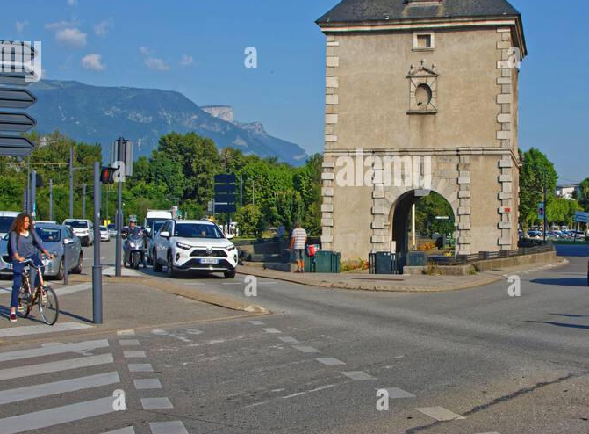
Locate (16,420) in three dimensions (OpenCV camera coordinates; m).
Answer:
(-2.42, 1.78, 7.69)

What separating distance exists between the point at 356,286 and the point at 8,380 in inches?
649

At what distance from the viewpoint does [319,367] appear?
1045 centimetres

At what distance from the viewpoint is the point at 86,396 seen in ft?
28.6

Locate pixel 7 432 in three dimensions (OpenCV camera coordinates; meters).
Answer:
(-2.35, 1.78, 7.25)

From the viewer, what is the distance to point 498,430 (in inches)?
276

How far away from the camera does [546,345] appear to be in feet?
40.4

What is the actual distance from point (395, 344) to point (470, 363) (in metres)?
2.01

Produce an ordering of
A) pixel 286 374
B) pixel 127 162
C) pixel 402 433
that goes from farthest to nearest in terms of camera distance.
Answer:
pixel 127 162
pixel 286 374
pixel 402 433

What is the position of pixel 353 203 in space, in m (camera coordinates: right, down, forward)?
(2.83, -0.65, 40.14)

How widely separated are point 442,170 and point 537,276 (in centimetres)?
887

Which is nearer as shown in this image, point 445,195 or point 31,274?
point 31,274

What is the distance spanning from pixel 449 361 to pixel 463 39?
30.4 meters

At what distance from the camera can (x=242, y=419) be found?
301 inches

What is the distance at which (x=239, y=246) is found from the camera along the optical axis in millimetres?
40793

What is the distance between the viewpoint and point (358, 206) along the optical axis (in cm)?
4009

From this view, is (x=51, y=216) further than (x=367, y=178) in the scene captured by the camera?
Yes

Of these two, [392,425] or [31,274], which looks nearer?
[392,425]

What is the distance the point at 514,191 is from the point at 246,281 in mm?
17547

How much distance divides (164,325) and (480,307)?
748 centimetres

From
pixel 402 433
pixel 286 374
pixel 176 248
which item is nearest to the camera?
pixel 402 433

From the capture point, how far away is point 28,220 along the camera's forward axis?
595 inches

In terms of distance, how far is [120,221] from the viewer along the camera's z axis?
27.7 meters
